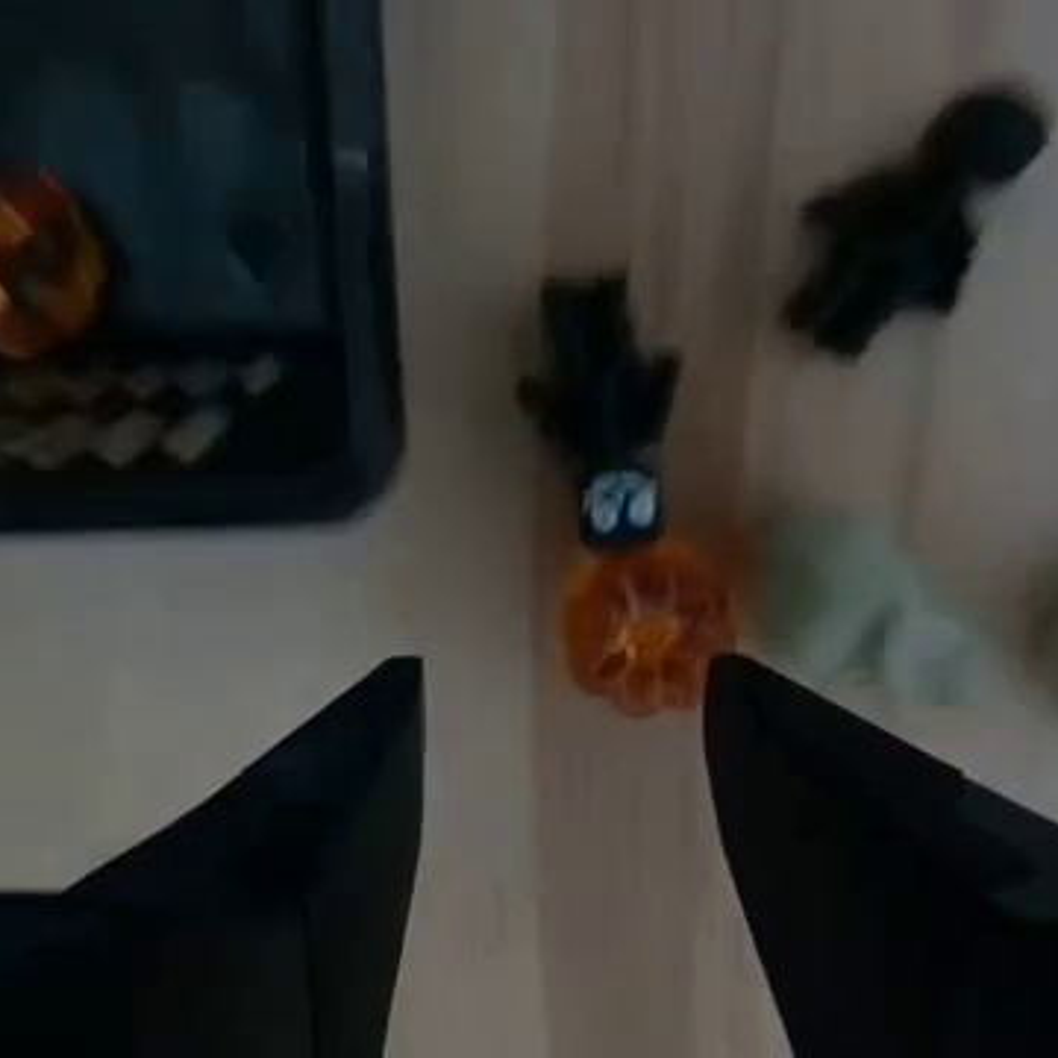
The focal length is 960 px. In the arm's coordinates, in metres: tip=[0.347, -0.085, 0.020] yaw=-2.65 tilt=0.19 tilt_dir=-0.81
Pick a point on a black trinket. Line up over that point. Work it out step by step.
Black trinket: pixel (606, 389)
Going straight down, the gripper lands at: (554, 643)
Gap right in the picture ≈ 0.006 m
Gap up in the picture ≈ 0.034 m
Picture right, in the arm's axes = (cos(yaw), sin(yaw)) = (cos(-2.65), sin(-2.65)) = (-0.882, -0.472)
Picture up, in the arm's axes = (-sin(yaw), cos(yaw)) = (0.472, -0.882)
Move = gap right × picture right + gap up × picture up = 0.006 × (-0.882, -0.472) + 0.034 × (0.472, -0.882) = (0.011, -0.033) m
Goal = tip + move = (0.347, -0.085) + (0.011, -0.033) = (0.358, -0.118) m
Distance to move = √(0.011² + (-0.033)²) = 0.035 m
Lined up before the move (within 0.02 m)? 0.035 ≥ 0.02, so no
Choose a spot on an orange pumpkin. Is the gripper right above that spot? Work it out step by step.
Orange pumpkin: pixel (639, 621)
Going straight down, the gripper lands at: (554, 643)
Gap right in the picture ≈ 0.011 m
Gap up in the picture ≈ 0.004 m
Picture right, in the arm's axes = (cos(yaw), sin(yaw)) = (cos(-2.65), sin(-2.65)) = (-0.882, -0.472)
Picture up, in the arm's axes = (-sin(yaw), cos(yaw)) = (0.472, -0.882)
Move = gap right × picture right + gap up × picture up = 0.011 × (-0.882, -0.472) + 0.004 × (0.472, -0.882) = (-0.008, -0.009) m
Goal = tip + move = (0.347, -0.085) + (-0.008, -0.009) = (0.339, -0.094) m
Distance to move = √((-0.008)² + (-0.009)²) = 0.012 m
Lined up (within 0.02 m)? 0.012 < 0.02, so yes
